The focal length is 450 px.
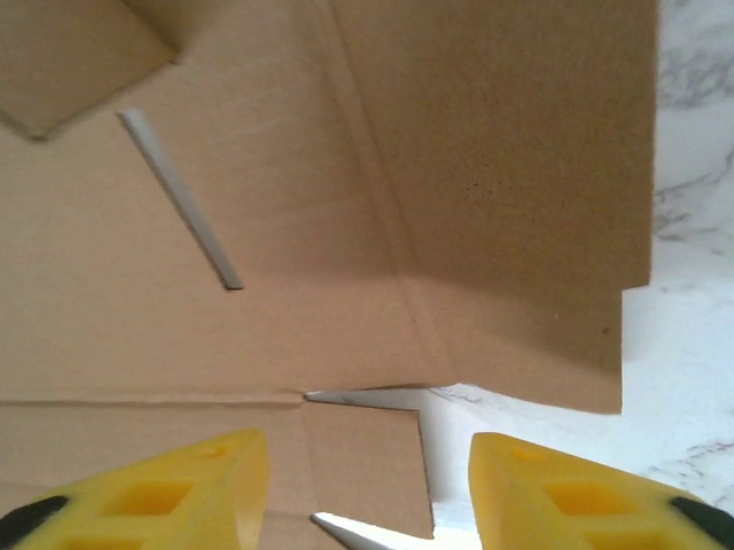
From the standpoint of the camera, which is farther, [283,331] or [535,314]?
[283,331]

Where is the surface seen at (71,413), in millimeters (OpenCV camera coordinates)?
(-143, 65, 217)

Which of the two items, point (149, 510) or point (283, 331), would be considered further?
point (283, 331)

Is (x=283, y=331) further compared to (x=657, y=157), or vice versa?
(x=283, y=331)

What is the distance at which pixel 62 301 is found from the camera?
0.20 meters

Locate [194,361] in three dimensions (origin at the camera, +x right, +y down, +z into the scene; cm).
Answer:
(-7.0, 3.4, 18.4)

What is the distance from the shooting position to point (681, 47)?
11.6cm

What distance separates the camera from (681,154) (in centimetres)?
11.8

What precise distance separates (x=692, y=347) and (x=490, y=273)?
0.190 feet

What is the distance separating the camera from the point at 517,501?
2.58 inches

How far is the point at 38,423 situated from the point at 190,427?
0.327 ft

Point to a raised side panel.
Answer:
[516, 172]

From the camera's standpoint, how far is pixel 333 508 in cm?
16.9

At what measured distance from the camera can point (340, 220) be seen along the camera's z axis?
0.14 meters

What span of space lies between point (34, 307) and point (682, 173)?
25.4 centimetres

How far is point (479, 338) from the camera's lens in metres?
0.14

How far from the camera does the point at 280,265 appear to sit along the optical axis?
15.6 cm
